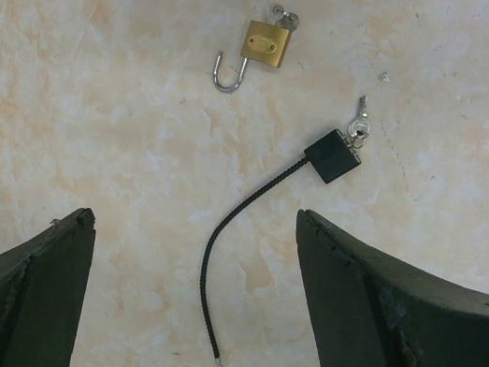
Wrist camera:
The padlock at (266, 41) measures 3.6 centimetres across.
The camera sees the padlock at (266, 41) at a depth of 33.4 centimetres.
